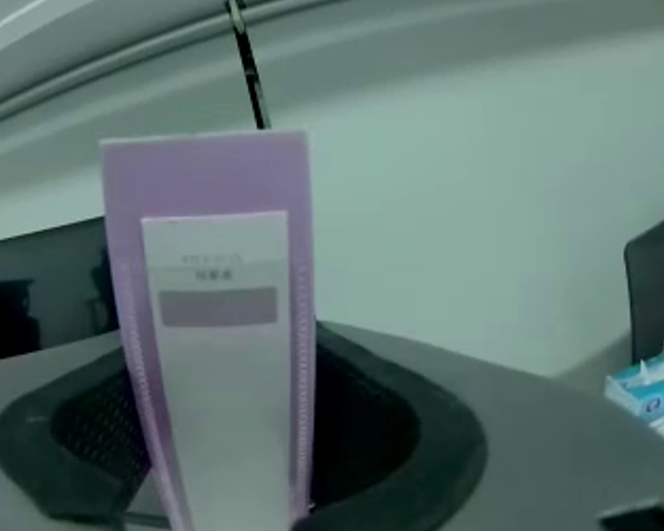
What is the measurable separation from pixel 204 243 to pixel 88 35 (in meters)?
0.920

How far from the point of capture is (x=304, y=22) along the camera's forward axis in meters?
0.650

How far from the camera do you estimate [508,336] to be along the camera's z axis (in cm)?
74.2

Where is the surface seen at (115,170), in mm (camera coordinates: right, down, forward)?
(-53, -21, 64)

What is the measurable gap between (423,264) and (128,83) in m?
0.869

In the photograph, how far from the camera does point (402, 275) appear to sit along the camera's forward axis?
2.348 ft

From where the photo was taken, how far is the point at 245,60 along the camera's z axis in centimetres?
65.8

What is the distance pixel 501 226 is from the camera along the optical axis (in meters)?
0.719

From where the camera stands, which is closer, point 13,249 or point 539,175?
point 13,249

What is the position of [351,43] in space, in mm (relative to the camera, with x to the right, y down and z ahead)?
(73, -523, 663)

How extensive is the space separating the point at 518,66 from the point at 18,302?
3.553ft

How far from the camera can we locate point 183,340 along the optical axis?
7.6cm

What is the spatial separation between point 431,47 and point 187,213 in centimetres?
83.8

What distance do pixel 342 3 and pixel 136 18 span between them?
548 mm

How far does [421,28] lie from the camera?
669 mm

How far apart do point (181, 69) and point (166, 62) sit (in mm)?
54

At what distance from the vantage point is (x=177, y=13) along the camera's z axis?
1.870ft

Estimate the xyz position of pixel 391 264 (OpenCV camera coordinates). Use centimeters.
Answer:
(12.6, 0.0, 71.3)

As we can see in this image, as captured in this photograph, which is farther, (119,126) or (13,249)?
(119,126)

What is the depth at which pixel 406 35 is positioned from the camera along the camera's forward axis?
0.669 meters
